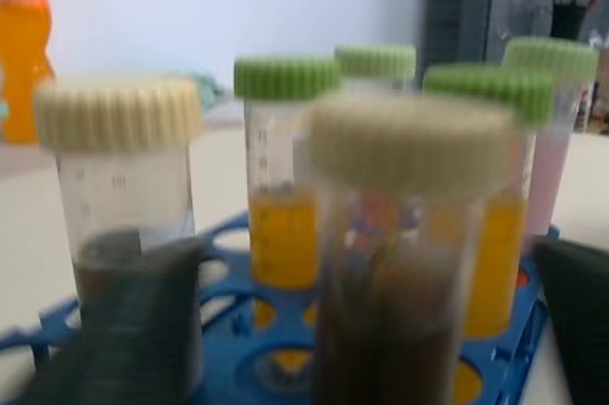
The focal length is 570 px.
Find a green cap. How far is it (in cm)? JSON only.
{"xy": [523, 89], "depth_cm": 13.7}
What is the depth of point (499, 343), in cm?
15.7
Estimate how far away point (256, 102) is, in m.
0.170
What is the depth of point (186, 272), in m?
0.102
